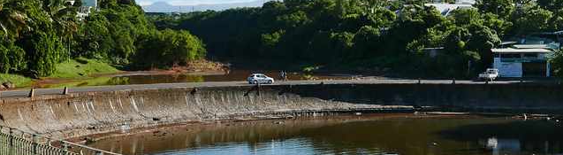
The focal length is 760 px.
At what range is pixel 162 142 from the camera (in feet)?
144

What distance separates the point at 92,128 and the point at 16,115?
5043 millimetres

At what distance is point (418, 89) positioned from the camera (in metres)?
62.3

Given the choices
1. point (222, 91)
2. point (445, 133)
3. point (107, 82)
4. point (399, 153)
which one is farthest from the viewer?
point (107, 82)

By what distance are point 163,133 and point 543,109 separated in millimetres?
30181

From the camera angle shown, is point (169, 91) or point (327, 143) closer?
point (327, 143)

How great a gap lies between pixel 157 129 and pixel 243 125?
261 inches

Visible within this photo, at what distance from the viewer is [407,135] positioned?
155ft

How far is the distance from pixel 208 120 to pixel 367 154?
56.2 ft

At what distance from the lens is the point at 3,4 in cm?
5660

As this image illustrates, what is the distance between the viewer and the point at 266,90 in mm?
59054

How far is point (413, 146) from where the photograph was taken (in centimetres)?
4239

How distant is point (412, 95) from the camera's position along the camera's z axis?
62041 mm

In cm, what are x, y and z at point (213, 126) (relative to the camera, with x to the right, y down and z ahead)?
(-462, 330, 5181)

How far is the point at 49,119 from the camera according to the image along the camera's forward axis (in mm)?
44834

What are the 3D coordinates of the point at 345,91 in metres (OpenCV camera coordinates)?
(5.09, 1.13, 61.13)

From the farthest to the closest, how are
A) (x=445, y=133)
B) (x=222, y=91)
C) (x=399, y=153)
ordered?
(x=222, y=91)
(x=445, y=133)
(x=399, y=153)

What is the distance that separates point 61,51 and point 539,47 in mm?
48224

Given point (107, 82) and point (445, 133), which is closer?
point (445, 133)

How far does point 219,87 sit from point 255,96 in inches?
116

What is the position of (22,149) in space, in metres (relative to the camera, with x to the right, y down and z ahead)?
(-4.53, 1.25, 13.37)

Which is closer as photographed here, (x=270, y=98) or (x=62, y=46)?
(x=270, y=98)

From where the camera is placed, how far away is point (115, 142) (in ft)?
142
